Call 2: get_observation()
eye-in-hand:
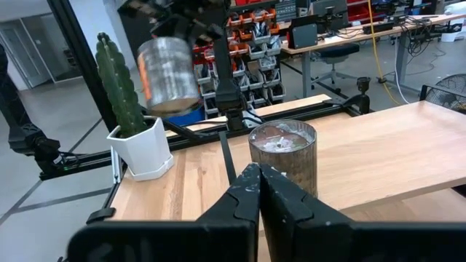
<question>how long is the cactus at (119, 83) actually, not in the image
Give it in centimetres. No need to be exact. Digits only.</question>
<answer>25</answer>
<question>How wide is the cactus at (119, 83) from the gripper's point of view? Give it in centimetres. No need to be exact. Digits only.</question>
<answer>7</answer>
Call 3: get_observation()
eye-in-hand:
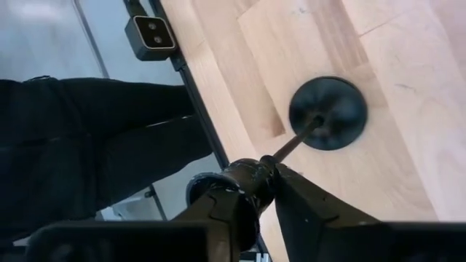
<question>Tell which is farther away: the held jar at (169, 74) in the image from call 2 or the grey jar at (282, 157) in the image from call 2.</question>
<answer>held jar</answer>
